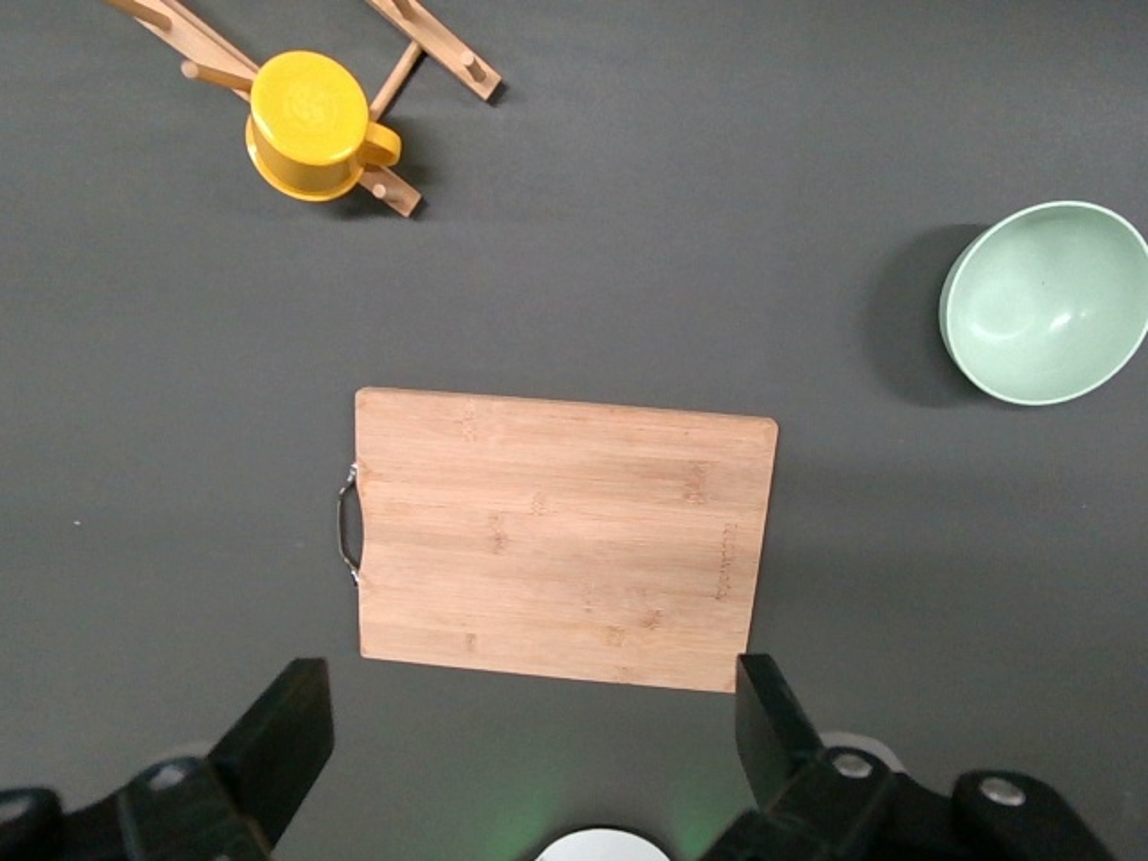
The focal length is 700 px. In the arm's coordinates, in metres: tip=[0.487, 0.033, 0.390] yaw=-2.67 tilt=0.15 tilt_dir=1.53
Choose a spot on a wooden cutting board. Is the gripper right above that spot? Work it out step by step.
Wooden cutting board: pixel (547, 537)
Where the gripper would land: (603, 410)
Offset right in the picture ≈ -0.045 m
Offset up in the picture ≈ -0.104 m
Picture right, in the arm's axes = (cos(yaw), sin(yaw)) = (cos(-2.67), sin(-2.67)) = (-0.891, -0.454)
Picture up, in the arm's axes = (-sin(yaw), cos(yaw)) = (0.454, -0.891)
Move = offset right × picture right + offset up × picture up = -0.045 × (-0.891, -0.454) + (-0.104) × (0.454, -0.891) = (-0.007, 0.113) m
New position = tip + move = (0.487, 0.033) + (-0.007, 0.113) = (0.480, 0.146) m
Distance to move = √((-0.007)² + 0.113²) = 0.113 m
Lined up (within 0.02 m)? 0.113 ≥ 0.02, so no
